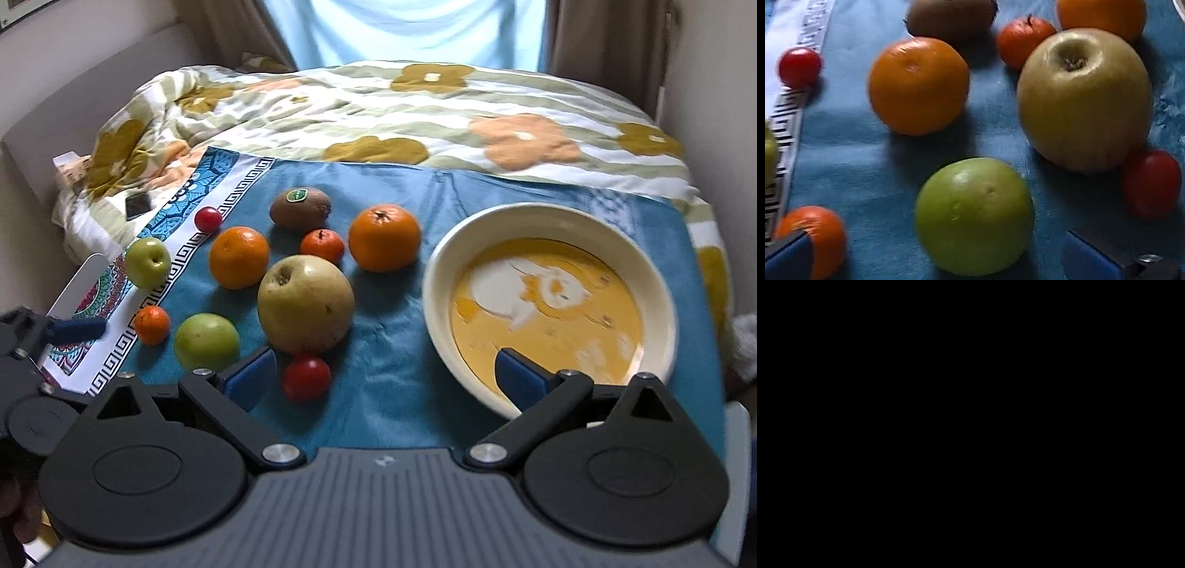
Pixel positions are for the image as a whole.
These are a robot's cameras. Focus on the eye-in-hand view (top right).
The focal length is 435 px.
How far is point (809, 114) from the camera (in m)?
0.29
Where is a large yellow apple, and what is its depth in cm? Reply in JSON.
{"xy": [1085, 98], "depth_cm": 19.1}
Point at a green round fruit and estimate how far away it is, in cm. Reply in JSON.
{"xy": [975, 224], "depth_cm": 17.4}
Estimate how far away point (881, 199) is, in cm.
23.6
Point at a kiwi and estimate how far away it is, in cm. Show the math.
Location: (952, 11)
Endpoints: (913, 0), (993, 22)
Apparent size = √((993 - 913)² + (22 - 0)²) = 83 px
True size ≈ 5.9 cm
Distance from the camera = focal length · true size / apparent size = 435 · 5.9 / 83 = 30.9 cm
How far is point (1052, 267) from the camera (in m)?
0.19
